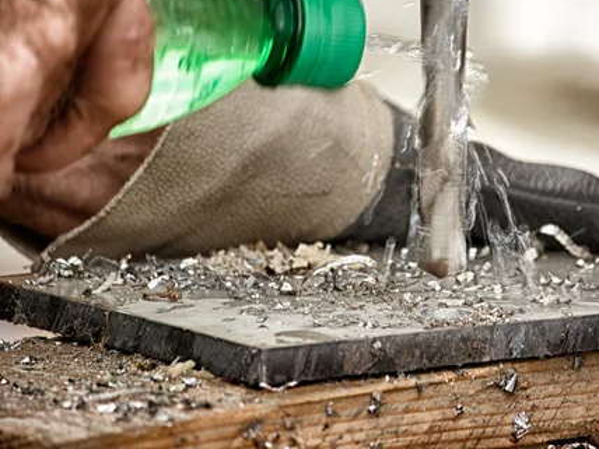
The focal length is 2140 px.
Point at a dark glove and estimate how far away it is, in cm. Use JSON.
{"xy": [549, 204], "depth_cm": 75.6}
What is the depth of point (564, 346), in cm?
60.3
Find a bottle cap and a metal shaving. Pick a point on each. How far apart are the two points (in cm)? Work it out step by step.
Bottle cap: pixel (328, 35), depth: about 60.6 cm
Metal shaving: pixel (346, 263), depth: about 70.1 cm
Difference across the image: about 6.9 cm
Depth difference = 70.1 - 60.6 = 9.5 cm
Distance = sqrt(difference across the image^2 + depth difference^2) = sqrt(6.9^2 + 9.5^2) = 11.7 cm
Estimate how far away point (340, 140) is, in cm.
76.7
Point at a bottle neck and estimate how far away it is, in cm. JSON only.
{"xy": [280, 28], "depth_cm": 62.2}
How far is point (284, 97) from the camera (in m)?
0.763
